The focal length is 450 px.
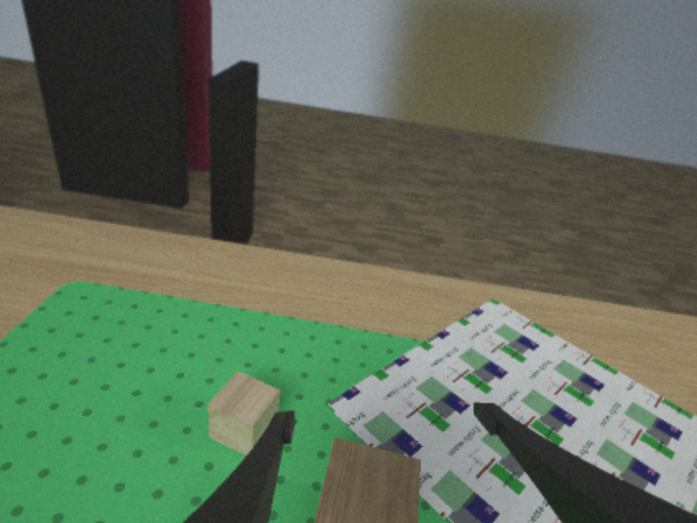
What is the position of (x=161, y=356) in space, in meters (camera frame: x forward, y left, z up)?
(0.298, 0.126, -0.064)

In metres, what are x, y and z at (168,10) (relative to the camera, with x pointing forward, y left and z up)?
(1.838, 0.722, 1.000)

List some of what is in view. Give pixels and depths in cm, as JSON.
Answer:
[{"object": "block", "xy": [242, 411], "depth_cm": 23.6}, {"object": "cube", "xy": [367, 517], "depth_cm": 18.4}]

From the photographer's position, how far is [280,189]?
8.766 feet

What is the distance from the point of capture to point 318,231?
2305mm

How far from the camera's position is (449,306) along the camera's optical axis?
15.83 inches

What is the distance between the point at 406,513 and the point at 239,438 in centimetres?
10.0

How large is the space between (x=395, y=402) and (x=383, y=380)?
1.9cm

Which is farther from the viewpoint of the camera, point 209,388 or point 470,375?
point 470,375

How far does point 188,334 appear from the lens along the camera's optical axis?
32.0 cm

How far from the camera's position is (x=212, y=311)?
1.134ft

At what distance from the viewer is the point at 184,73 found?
245.7 cm

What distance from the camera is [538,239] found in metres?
2.618

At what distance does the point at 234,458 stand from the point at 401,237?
2178 mm

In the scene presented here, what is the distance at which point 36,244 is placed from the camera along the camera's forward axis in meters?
0.387

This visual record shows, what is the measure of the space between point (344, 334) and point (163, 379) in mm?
133
